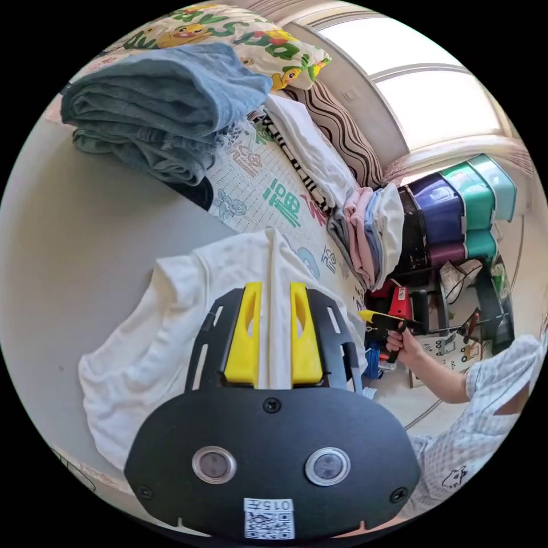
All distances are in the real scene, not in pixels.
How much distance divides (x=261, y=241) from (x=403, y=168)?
4.615 ft

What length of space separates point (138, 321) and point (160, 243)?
9.4 centimetres

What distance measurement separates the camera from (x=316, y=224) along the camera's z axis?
0.407 m

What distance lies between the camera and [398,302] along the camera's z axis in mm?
940

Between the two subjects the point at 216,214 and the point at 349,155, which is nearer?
the point at 216,214

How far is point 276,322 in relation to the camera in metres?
0.252

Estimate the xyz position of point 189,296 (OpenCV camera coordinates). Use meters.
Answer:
(-0.098, 0.019, 0.162)

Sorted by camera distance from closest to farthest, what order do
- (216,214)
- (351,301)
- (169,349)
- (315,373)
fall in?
(315,373) → (169,349) → (216,214) → (351,301)

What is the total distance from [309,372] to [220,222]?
226 millimetres

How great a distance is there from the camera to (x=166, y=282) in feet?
0.492

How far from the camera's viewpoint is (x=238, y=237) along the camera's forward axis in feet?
0.741

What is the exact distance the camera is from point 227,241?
0.210 m

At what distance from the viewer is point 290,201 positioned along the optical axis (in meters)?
0.351

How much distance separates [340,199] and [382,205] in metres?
0.140

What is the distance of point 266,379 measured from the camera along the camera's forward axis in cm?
22.5

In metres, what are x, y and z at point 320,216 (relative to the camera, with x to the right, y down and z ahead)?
(0.123, -0.183, 0.430)

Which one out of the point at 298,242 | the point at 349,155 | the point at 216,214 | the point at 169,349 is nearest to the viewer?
the point at 169,349

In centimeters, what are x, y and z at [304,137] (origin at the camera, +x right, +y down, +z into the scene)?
(7.6, -40.1, 34.3)

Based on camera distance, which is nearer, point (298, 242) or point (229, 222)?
point (229, 222)

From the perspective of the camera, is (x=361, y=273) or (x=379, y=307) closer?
(x=361, y=273)

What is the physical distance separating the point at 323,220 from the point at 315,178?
12.2 cm

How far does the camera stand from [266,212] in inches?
11.71

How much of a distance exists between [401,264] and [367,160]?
83.7 cm
